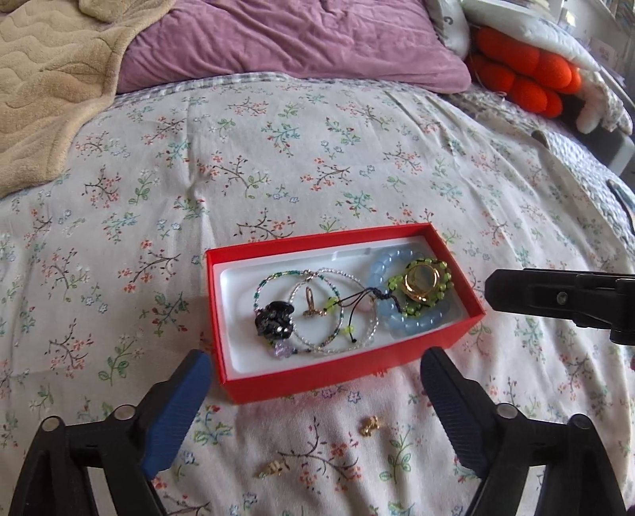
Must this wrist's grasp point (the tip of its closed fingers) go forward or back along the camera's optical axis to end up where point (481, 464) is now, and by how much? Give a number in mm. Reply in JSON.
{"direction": "back", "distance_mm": 78}

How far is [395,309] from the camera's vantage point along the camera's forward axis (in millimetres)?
194

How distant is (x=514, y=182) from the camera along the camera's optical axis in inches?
14.60

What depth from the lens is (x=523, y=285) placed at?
0.100 metres

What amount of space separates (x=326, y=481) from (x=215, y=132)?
362 millimetres

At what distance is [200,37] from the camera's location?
0.387 meters

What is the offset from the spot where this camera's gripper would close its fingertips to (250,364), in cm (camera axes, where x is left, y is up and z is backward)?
(4.0, -2.3, -3.3)

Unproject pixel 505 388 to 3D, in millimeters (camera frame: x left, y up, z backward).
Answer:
(-160, -104, -195)

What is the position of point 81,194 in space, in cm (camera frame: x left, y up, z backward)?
(29.1, 8.9, -26.1)

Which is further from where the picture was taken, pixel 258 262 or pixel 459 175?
pixel 459 175

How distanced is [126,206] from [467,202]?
16.19 inches

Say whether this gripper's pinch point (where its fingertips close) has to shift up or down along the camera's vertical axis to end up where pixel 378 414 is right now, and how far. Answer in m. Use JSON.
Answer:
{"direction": "down", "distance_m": 0.069}

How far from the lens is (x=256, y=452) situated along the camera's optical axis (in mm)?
160

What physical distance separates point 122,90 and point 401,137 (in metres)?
0.535

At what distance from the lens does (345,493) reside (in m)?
0.148

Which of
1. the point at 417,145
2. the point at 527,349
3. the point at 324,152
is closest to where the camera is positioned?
the point at 527,349

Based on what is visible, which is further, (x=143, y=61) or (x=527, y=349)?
(x=143, y=61)

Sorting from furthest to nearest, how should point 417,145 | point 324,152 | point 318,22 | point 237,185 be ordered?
point 318,22, point 417,145, point 324,152, point 237,185

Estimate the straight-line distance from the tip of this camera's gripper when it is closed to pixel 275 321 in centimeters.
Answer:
4.5

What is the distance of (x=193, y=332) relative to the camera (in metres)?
0.203

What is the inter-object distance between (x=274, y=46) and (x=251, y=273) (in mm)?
498

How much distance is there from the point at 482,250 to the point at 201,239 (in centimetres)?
29.4

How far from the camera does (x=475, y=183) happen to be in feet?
1.166

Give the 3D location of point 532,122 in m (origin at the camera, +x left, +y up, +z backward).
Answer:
(-0.499, 0.338, -0.481)

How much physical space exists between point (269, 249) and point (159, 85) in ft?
1.571

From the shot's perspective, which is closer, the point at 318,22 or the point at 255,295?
the point at 255,295

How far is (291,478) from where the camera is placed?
5.98 inches
